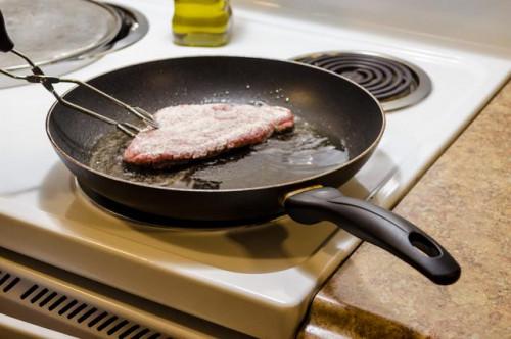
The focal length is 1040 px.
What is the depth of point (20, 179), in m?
0.988
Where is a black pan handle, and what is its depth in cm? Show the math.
Location: (376, 230)
Endpoints: (296, 193), (460, 269)
Apparent size = √((460 - 296)² + (269 - 193)²) = 181 px
Actual size ≈ 13.6 cm
Depth = focal length × actual size / apparent size = 1040 × 13.6 / 181 = 78.1 cm
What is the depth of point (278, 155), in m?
1.011
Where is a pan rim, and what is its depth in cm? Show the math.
Location: (223, 190)
Endpoints: (48, 135), (385, 126)
Apparent size = √((385 - 48)² + (135 - 126)²) = 337 px
Actual size ≈ 27.9 cm
Depth = focal length × actual size / apparent size = 1040 × 27.9 / 337 = 86.1 cm
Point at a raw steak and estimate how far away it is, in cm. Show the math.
Location: (203, 133)
Endpoints: (126, 149), (291, 114)
Apparent size = √((291 - 126)² + (149 - 114)²) = 169 px
Actual size ≈ 16.6 cm
Depth = focal length × actual size / apparent size = 1040 × 16.6 / 169 = 102.2 cm
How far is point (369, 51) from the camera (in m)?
1.300
